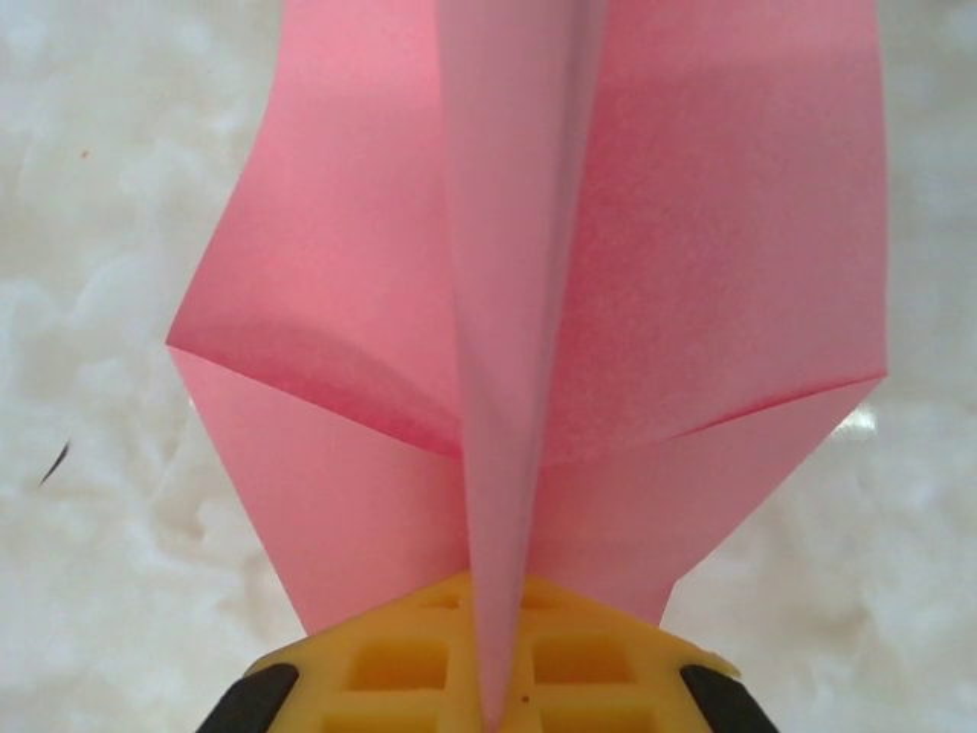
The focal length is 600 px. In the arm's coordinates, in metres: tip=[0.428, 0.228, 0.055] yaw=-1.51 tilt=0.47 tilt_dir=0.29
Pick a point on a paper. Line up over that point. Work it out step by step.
Paper: at (638, 321)
Where the gripper would land: (513, 528)
Gap right in the image ≈ 0.025 m
Gap up in the image ≈ 0.046 m
Image right, in the arm's axes = (cos(yaw), sin(yaw)) = (cos(-1.51), sin(-1.51)) = (0.061, -0.998)
Image up, in the arm's axes = (-sin(yaw), cos(yaw)) = (0.998, 0.061)
Move = gap right × image right + gap up × image up = 0.025 × (0.061, -0.998) + 0.046 × (0.998, 0.061) = (0.047, -0.022) m
Goal = tip + move = (0.428, 0.228) + (0.047, -0.022) = (0.475, 0.206) m
Length of the move = √(0.047² + (-0.022)²) = 0.052 m
Lined up already (within 0.02 m)? 0.052 ≥ 0.02, so no
